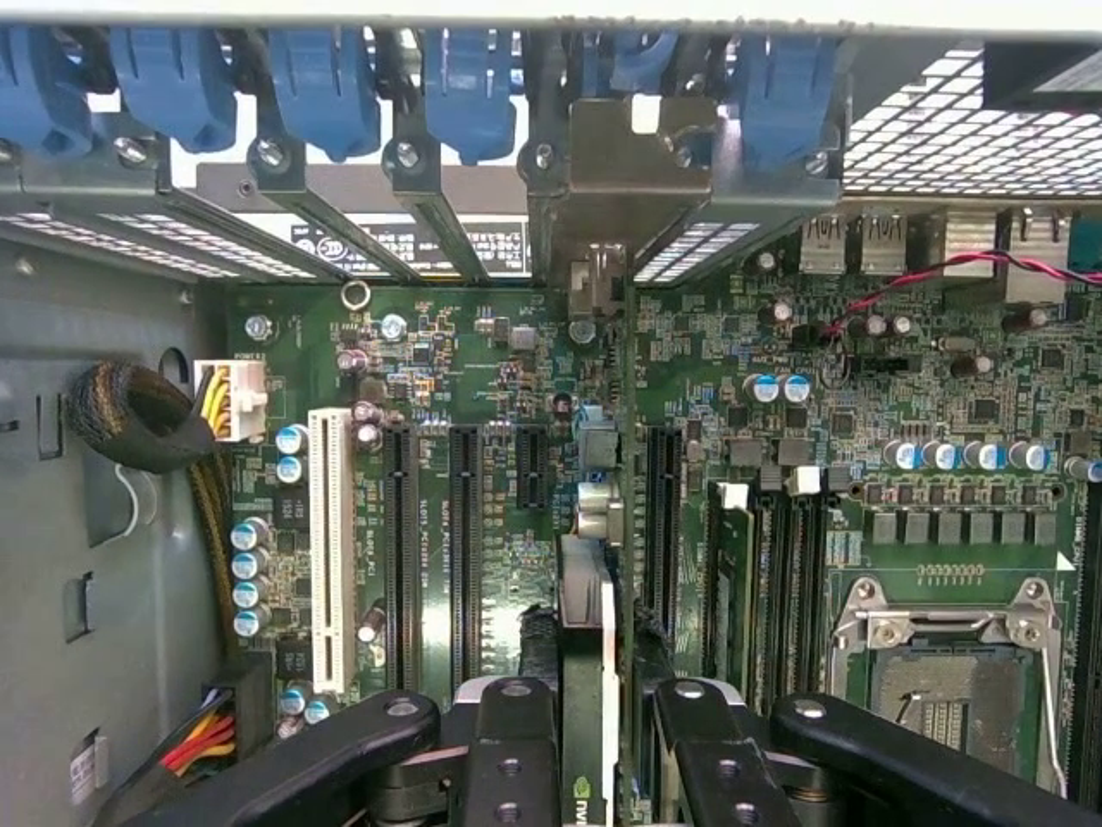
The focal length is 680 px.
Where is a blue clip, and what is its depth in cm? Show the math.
Location: (467, 88)
Edges: (425, 98), (511, 94)
Span in the image = √((511 - 425)² + (98 - 94)²) = 86 px
Actual span ≈ 1.1 cm
Depth = focal length × actual span / span in the image = 680 × 1.1 / 86 = 8.7 cm
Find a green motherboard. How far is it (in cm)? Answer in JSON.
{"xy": [433, 369], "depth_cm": 21.1}
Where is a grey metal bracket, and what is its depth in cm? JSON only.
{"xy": [594, 192], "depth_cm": 10.3}
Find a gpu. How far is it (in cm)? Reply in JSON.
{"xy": [586, 674], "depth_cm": 12.8}
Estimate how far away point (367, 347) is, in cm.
21.1
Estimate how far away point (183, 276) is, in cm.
18.4
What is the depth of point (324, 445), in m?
0.202
